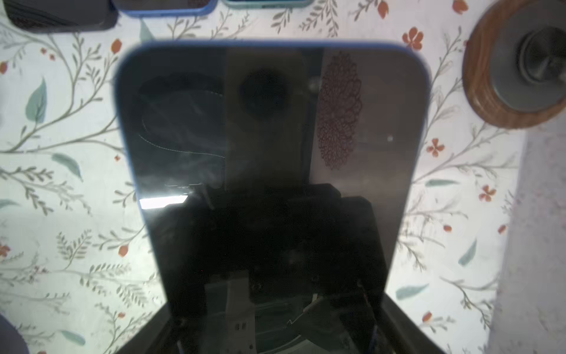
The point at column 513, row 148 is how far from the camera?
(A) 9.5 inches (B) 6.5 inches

B

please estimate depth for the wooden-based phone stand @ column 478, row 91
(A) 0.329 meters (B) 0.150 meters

B

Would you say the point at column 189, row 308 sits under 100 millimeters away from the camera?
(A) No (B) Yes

B

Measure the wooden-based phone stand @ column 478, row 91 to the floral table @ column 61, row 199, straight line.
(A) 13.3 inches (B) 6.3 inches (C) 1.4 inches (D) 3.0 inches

A

